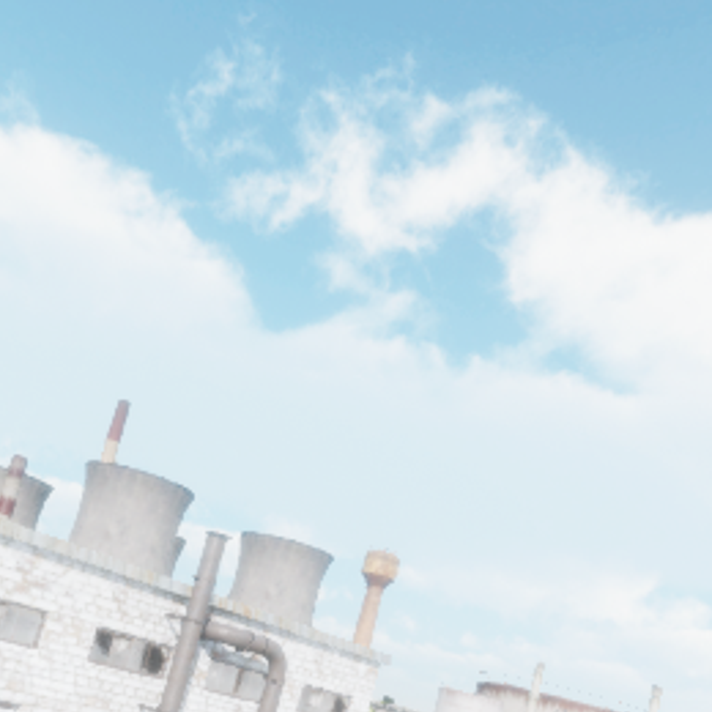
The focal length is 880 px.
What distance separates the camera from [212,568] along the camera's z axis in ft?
80.8

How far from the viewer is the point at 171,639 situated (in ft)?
81.1

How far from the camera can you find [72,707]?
21.9m

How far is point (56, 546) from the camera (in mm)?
21904

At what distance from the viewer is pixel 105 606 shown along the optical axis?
2311 cm

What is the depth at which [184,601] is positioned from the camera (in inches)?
995

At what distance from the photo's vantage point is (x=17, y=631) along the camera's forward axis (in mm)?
39295

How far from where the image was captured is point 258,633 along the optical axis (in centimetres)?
2746

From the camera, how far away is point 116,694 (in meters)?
23.0
